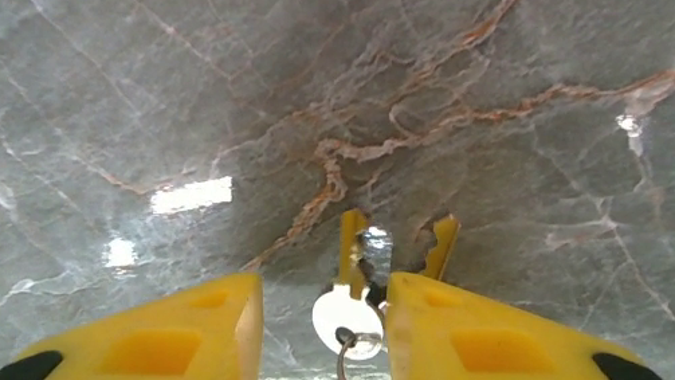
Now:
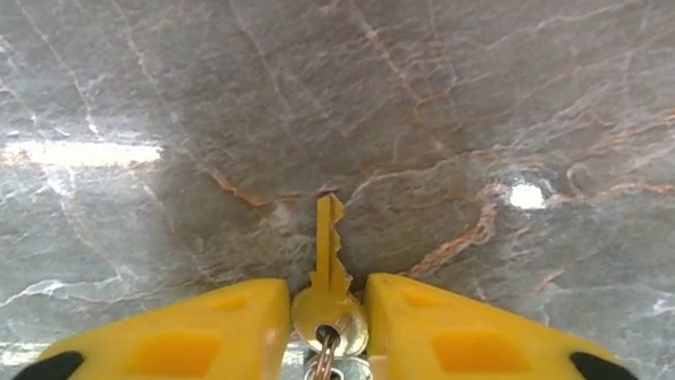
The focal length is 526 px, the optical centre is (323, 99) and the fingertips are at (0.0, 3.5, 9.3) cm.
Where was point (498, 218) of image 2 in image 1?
[343, 172]
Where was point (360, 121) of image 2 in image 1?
[190, 106]
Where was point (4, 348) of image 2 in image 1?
[13, 340]
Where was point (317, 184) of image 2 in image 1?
[179, 167]
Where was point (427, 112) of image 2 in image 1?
[240, 86]
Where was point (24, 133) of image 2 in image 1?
out of view
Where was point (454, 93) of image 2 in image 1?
[255, 64]
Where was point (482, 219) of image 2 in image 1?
[329, 176]
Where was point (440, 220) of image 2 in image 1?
[292, 183]
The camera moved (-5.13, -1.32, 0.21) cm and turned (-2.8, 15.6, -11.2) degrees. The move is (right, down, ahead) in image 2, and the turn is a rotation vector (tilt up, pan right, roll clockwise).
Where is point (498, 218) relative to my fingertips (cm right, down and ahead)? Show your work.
In image 1: (343, 172)
Lens distortion: small
Without the rotation = (343, 172) rotated by (2.8, -15.6, 11.2) degrees = (186, 136)
Parallax in x = 186 - 498 = -312 px
Pixels from centre = 186 - 323 = -137 px
Depth = (focal length * move right - pixels from centre * move ahead) / parallax = (526 * (-5.13) - (-137) * 0.21) / (-312) = (-2698.38 - (-28.77)) / (-312) = -2669.61 / (-312) = 8.6 cm
Right of the camera = (x - centre x) * depth / focal length = (498 - 323) * 8.6 / 526 = 2.9 cm
Down from the camera = (y - centre y) * depth / focal length = (218 - 99) * 8.6 / 526 = 1.9 cm
Offset = (right, down, depth) - fingertips = (2.9, 1.9, 8.6) - (0.0, 3.5, 9.3) = (2.9, -1.6, -0.7) cm
If I closed now, would that point be between the fingertips? maybe
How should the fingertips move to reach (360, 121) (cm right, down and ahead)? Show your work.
In image 1: (190, 106)
Lens distortion: small
Without the rotation = (190, 106) rotated by (2.8, -15.6, 11.2) degrees = (26, 35)
Parallax in x = 26 - 360 = -334 px
Pixels from centre = 26 - 323 = -297 px
Depth = (focal length * move right - pixels from centre * move ahead) / parallax = (526 * (-5.13) - (-297) * 0.21) / (-334) = (-2698.38 - (-62.37)) / (-334) = -2636.01 / (-334) = 7.9 cm
Right of the camera = (x - centre x) * depth / focal length = (360 - 323) * 7.9 / 526 = 0.6 cm
Down from the camera = (y - centre y) * depth / focal length = (121 - 99) * 7.9 / 526 = 0.3 cm
Offset = (right, down, depth) - fingertips = (0.6, 0.3, 7.9) - (0.0, 3.5, 9.3) = (0.6, -3.2, -1.4) cm
If I closed now, would that point be between the fingertips? no
